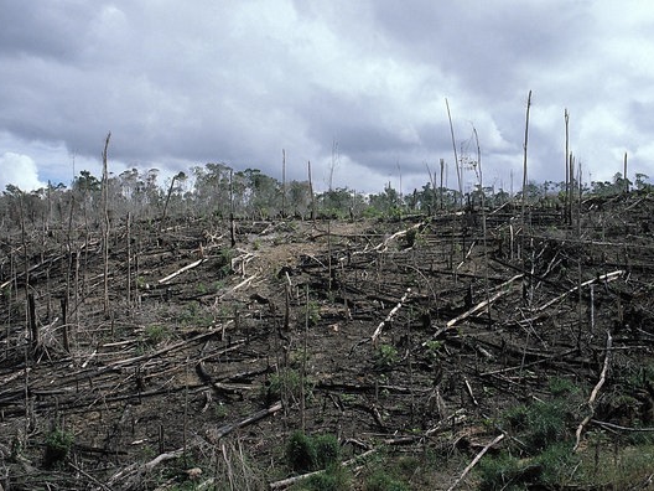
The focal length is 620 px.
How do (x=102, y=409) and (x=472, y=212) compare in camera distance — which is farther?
(x=472, y=212)

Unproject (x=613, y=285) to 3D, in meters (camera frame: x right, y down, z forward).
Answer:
(5.89, 0.83, 12.39)

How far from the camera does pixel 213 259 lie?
15558mm

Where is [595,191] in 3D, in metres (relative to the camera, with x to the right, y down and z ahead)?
(10.84, -2.18, 24.44)

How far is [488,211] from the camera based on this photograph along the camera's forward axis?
61.3 feet

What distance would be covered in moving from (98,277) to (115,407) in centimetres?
686

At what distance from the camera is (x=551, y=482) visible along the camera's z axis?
590 cm

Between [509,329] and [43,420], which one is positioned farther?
[509,329]

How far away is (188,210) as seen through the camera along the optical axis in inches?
897

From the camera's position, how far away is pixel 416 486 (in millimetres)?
6395

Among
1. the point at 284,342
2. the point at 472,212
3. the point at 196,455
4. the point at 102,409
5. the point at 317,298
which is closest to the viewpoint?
the point at 196,455

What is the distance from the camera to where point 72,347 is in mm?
11016

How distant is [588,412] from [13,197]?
25236mm

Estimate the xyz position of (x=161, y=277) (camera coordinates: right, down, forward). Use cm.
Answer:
(-395, 76, 1504)

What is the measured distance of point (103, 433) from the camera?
8108 millimetres

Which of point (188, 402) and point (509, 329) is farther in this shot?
point (509, 329)

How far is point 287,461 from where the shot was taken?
6875 millimetres

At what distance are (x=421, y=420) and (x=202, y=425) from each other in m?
2.85

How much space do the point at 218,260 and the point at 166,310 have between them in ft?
9.70

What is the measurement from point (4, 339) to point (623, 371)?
10.8m

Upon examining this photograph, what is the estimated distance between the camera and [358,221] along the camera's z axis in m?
19.4

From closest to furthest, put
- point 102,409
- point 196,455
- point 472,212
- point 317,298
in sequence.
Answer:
1. point 196,455
2. point 102,409
3. point 317,298
4. point 472,212

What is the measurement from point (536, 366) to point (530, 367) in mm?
101
